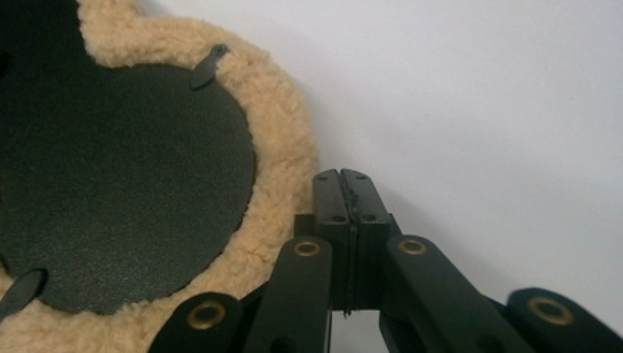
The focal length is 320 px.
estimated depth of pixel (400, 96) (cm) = 15
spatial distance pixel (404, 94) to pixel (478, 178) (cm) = 5
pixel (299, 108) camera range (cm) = 13
